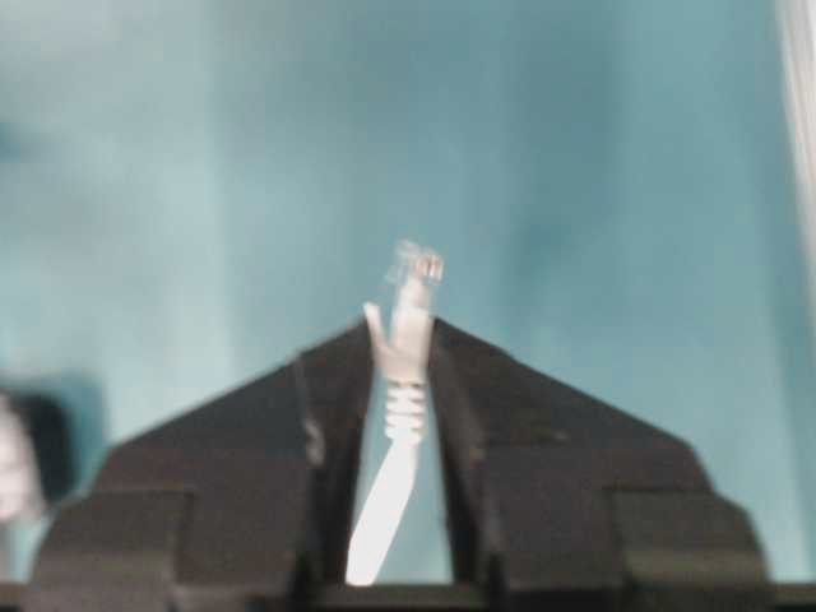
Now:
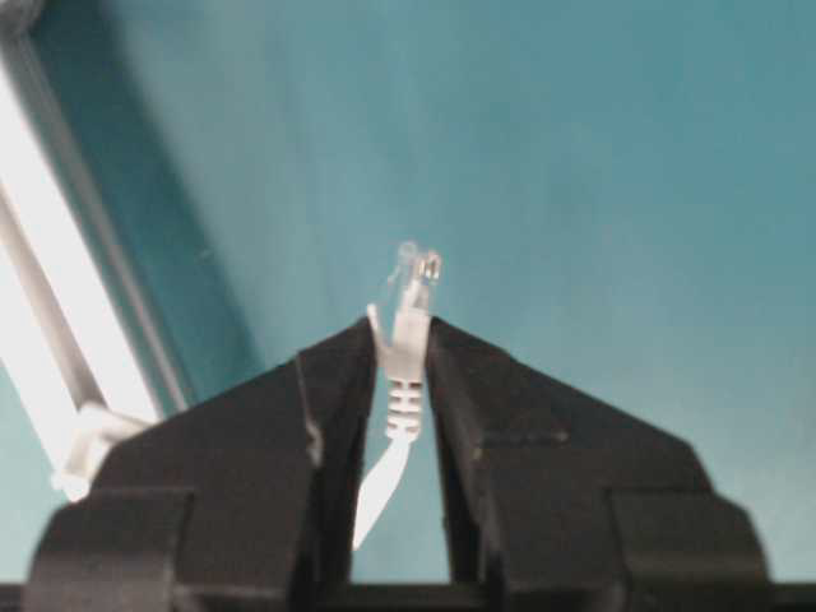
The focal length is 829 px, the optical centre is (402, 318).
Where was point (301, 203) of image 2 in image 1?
out of view
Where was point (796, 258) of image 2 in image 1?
out of view
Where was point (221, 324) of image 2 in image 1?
out of view
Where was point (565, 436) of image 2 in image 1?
on the gripper
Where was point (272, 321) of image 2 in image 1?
out of view
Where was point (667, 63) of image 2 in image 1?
out of view
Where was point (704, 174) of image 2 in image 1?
out of view
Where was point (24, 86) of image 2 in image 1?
out of view
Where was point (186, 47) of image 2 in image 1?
out of view
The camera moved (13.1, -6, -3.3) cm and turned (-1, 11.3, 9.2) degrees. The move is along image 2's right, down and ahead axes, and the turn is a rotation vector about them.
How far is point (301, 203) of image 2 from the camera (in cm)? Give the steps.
Match in image 1: out of view, so can't triangulate
Depth ≈ 22.1 cm
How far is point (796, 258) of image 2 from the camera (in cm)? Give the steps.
Match in image 1: out of view, so can't triangulate
Depth ≈ 23.0 cm
